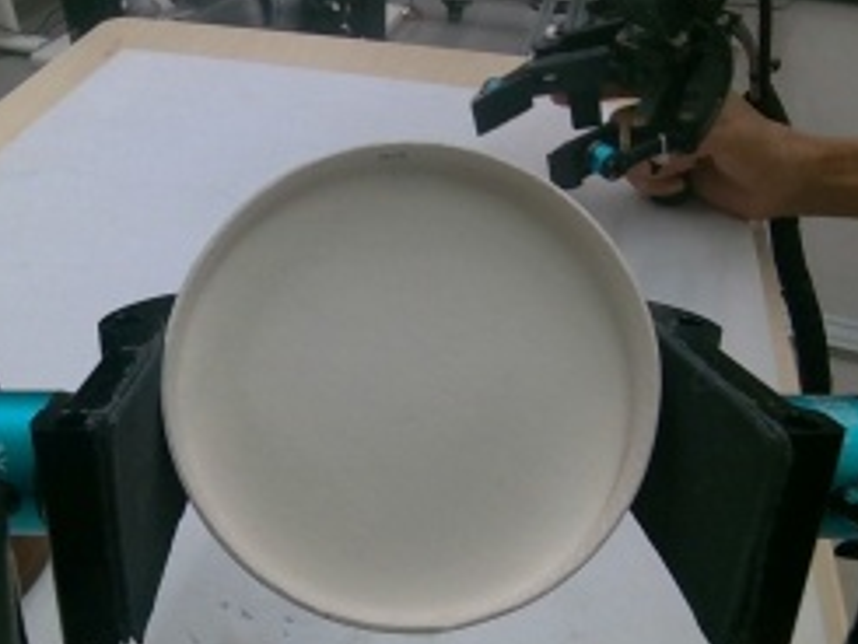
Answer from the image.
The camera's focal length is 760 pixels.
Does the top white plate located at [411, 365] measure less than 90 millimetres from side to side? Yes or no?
yes
